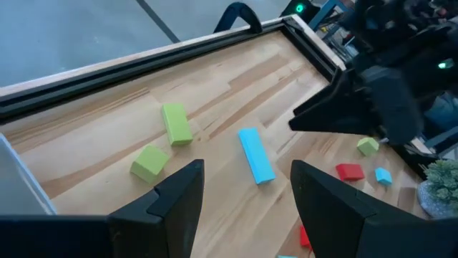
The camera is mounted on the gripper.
1. Could a small rightward step, from the camera's view, help line the gripper up with the yellow-green bar at (x=177, y=124)? Return JSON.
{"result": "no"}
2. If the gripper moved a little to the left in this view, would it get closer to the red block at (x=350, y=170)? Return JSON.
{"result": "no"}
3. Printed on a clear overhead transparency and flipped over, which side of the light blue bar at (x=257, y=155) would the yellow-green bar at (x=177, y=124) show up on, right or left? Return JSON.
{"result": "right"}
4. Scrolling through this picture from its upper end, which of the red block at (x=350, y=170) or the yellow-green bar at (x=177, y=124) do you come across first? Return JSON.
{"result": "the yellow-green bar"}
5. Seen from the camera, does reaching the red block at (x=350, y=170) from its right put the hand between the light blue bar at (x=257, y=155) and the red block at (x=350, y=170)? Return JSON.
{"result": "no"}
